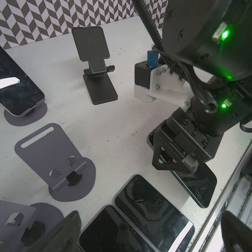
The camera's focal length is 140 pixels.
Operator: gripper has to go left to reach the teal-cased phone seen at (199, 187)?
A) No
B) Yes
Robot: A) No
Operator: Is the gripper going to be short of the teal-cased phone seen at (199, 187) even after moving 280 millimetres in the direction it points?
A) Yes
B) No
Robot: B) No
